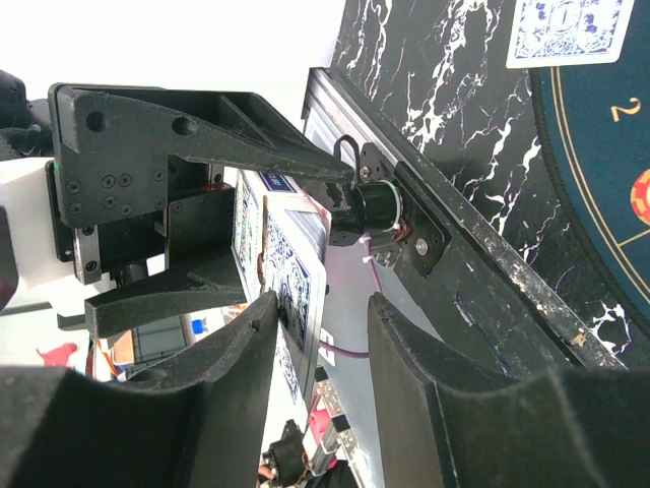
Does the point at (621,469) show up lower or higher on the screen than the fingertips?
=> Lower
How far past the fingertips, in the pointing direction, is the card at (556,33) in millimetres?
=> 226 millimetres
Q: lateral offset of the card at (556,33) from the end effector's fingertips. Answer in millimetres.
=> Right 170 millimetres
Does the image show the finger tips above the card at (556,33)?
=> No
